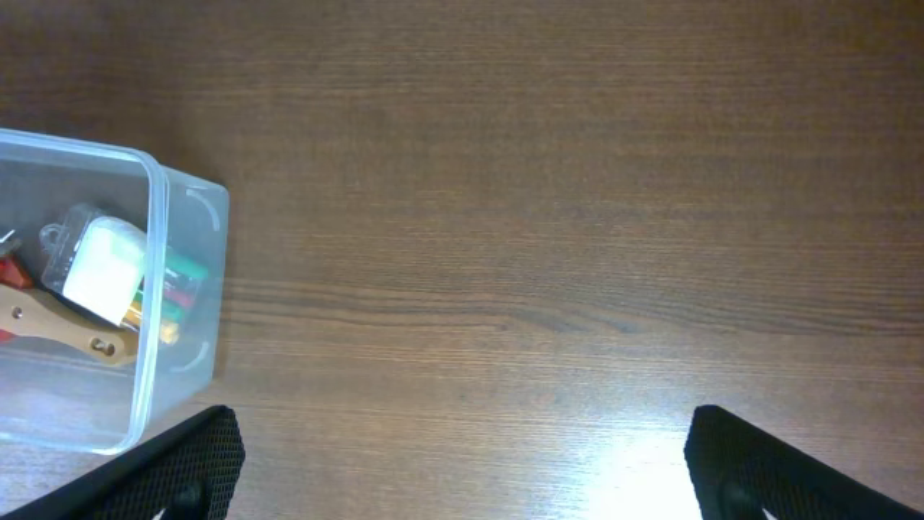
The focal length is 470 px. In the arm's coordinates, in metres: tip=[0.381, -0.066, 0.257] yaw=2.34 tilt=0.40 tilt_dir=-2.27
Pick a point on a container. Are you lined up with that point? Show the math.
Container: pixel (81, 405)
Going straight down, the gripper lands at: (473, 293)
Gap right in the image ≈ -0.324 m
Gap up in the image ≈ -0.098 m
Image right, in the arm's axes = (cos(yaw), sin(yaw)) = (cos(2.34), sin(2.34)) = (-0.696, 0.718)
Image up, in the arm's axes = (-sin(yaw), cos(yaw)) = (-0.718, -0.696)
Move = gap right × image right + gap up × image up = -0.324 × (-0.696, 0.718) + (-0.098) × (-0.718, -0.696) = (0.296, -0.164) m
Target = tip + move = (0.381, -0.066) + (0.296, -0.164) = (0.677, -0.230) m
Distance to move = √(0.296² + (-0.164)²) = 0.338 m
Lined up (within 0.02 m)? 0.338 ≥ 0.02, so no
